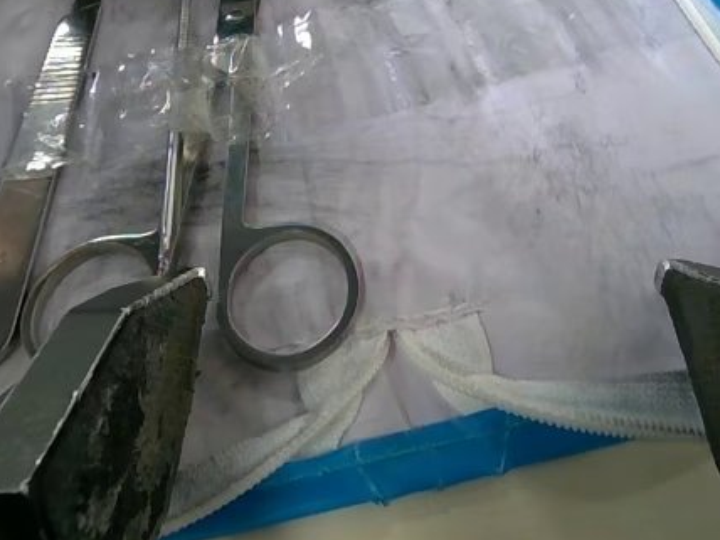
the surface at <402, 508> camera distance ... 9.3 cm
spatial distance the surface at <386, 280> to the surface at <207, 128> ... 4.9 cm
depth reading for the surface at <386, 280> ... 10.8 cm
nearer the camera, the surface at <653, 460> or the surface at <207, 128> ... the surface at <653, 460>
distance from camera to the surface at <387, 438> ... 9.5 cm
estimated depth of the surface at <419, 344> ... 10.1 cm
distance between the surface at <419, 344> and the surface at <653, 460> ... 3.6 cm
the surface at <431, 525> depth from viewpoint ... 9.1 cm
